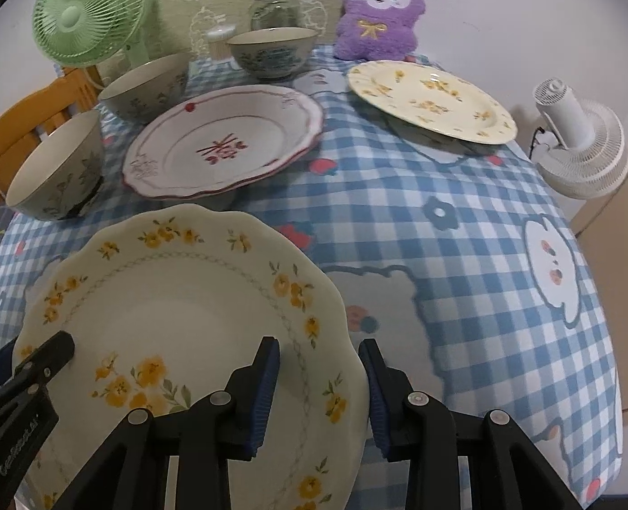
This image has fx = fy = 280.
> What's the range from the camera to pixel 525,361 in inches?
~5.2in
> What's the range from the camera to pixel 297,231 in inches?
~7.2in
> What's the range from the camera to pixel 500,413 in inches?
~2.3in
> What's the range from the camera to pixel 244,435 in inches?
~2.4in
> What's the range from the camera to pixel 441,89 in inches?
~12.1in
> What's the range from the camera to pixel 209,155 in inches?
~8.9in
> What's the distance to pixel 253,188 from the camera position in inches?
~8.1in
